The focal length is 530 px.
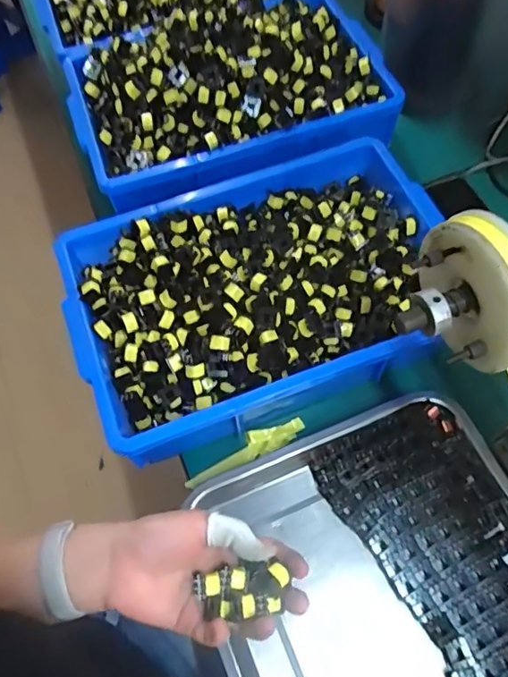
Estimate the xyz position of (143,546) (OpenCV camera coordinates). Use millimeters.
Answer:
(-78, 147, 374)

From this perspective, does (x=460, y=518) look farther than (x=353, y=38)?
No

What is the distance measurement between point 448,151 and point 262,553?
657 millimetres

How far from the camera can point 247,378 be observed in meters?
0.491

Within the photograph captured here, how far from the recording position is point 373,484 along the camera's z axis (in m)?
0.493

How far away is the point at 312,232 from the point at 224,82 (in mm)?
201

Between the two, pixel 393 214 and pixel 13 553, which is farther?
pixel 393 214

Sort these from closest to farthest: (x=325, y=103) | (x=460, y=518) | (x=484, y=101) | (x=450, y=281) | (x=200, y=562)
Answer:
(x=450, y=281)
(x=200, y=562)
(x=460, y=518)
(x=325, y=103)
(x=484, y=101)

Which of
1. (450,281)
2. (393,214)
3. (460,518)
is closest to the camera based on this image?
(450,281)

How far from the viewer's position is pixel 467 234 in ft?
1.036

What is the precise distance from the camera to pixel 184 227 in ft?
1.746

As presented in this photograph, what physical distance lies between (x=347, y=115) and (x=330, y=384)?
306 millimetres

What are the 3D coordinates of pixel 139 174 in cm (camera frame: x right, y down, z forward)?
(-12.3, -17.5, 57.0)

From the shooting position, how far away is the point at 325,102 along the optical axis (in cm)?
60.4

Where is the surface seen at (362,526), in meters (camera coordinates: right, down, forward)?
(0.098, 0.169, 0.478)

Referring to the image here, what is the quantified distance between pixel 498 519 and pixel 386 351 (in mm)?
179

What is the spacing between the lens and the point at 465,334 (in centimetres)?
34.7

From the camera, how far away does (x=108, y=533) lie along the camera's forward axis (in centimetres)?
38.2

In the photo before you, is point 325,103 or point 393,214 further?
point 325,103

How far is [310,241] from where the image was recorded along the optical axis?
0.526m

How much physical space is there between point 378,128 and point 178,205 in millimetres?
261

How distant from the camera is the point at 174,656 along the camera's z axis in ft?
1.718

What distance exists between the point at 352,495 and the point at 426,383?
14.4 cm
